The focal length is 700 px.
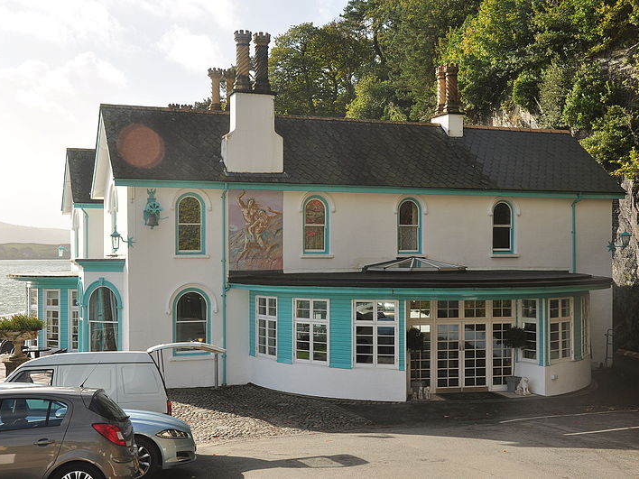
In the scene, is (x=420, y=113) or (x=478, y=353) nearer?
(x=478, y=353)

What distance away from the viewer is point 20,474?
8.64 meters

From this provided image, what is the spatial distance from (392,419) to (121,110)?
12690 millimetres

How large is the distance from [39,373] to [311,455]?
5.05 metres

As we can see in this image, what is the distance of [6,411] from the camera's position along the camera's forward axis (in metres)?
8.89

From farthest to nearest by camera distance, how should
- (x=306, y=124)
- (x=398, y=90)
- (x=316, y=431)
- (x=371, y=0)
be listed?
1. (x=371, y=0)
2. (x=398, y=90)
3. (x=306, y=124)
4. (x=316, y=431)

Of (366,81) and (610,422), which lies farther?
(366,81)

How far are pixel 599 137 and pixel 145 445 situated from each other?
26334mm

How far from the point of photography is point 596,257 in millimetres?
24238

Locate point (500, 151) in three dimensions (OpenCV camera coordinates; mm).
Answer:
(6467, -3129, 24867)

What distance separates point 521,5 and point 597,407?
26316mm

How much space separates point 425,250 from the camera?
73.8 feet

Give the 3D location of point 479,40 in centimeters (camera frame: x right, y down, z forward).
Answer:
(918, -1144, 3989)

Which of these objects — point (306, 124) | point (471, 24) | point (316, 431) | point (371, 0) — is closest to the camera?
point (316, 431)

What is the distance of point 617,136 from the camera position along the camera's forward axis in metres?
30.6

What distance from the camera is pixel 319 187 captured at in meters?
21.3

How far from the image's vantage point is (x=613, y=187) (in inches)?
948

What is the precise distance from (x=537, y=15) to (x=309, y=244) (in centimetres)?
2262

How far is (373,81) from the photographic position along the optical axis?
54463 mm

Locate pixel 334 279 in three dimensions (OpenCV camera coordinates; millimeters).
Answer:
(400, 1067, 18703)

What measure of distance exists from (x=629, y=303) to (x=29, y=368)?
25891 millimetres

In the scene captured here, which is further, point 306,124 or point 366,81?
point 366,81

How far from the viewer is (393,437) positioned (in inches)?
569
